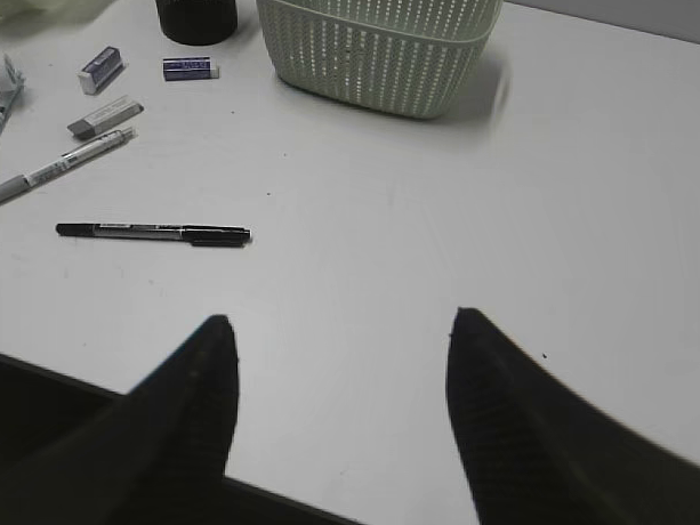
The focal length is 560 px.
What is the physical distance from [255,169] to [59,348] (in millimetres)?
193

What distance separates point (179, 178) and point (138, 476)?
40.6 centimetres

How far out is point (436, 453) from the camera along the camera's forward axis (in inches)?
13.20

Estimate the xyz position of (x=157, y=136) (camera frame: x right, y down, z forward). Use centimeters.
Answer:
(-16.2, -10.6, 47.1)

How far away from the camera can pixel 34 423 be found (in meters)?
0.354

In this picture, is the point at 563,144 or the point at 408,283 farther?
the point at 563,144

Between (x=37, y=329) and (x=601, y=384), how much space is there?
36.4 cm

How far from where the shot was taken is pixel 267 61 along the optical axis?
540 mm

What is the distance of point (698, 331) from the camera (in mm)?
394

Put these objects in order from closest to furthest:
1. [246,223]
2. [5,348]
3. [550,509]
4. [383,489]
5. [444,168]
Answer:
[550,509] < [383,489] < [5,348] < [246,223] < [444,168]

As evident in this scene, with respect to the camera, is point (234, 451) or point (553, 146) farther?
point (553, 146)

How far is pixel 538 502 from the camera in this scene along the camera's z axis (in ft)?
0.248

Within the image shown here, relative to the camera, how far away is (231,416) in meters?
0.114

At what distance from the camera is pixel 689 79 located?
565 mm

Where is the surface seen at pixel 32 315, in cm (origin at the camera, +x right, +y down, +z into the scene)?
(-20.6, 3.4, 37.0)

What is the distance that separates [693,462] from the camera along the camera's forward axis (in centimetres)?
34.3

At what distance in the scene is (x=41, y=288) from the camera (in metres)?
0.382

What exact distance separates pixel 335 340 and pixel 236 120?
230mm

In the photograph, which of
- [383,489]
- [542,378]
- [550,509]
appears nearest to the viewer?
[550,509]

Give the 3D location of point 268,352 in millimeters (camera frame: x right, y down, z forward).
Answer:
(-52, 58, 366)

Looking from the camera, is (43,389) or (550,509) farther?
(43,389)

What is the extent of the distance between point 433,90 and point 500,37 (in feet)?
0.579

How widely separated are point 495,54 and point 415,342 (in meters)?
0.349
